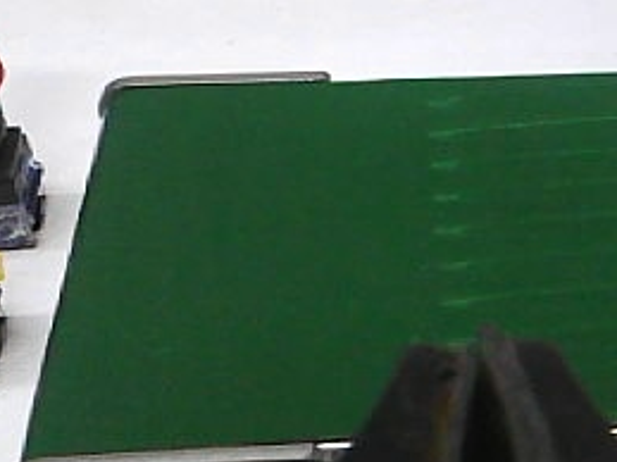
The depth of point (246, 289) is 35 centimetres.
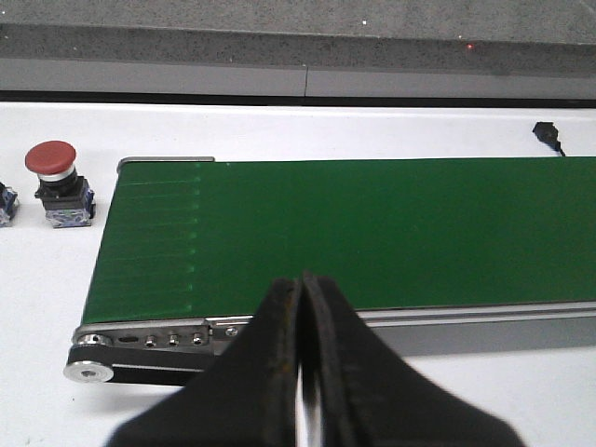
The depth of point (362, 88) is 57 centimetres.
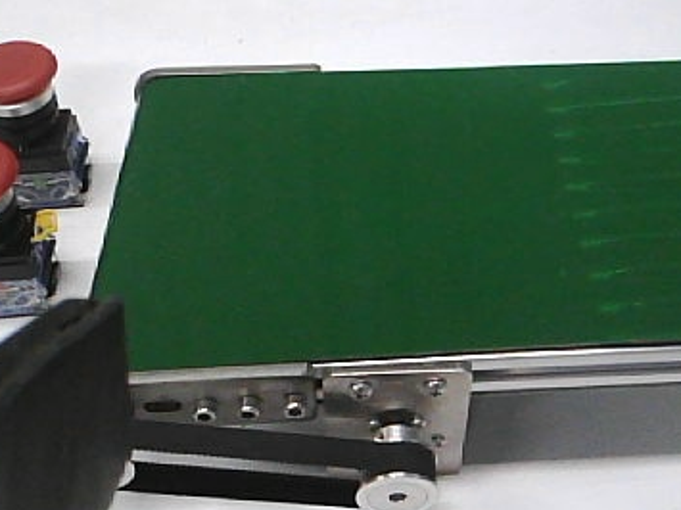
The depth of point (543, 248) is 34 centimetres.
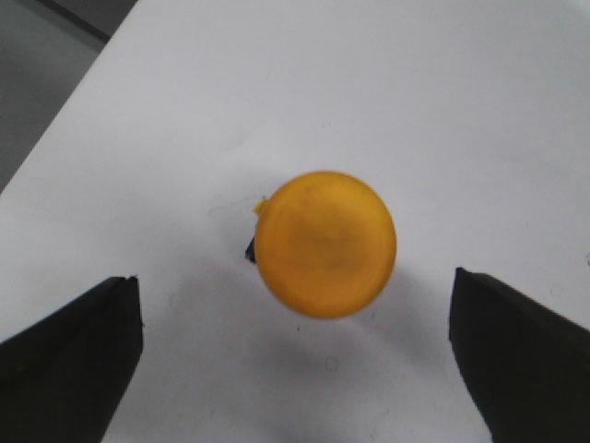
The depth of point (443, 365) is 19 centimetres.
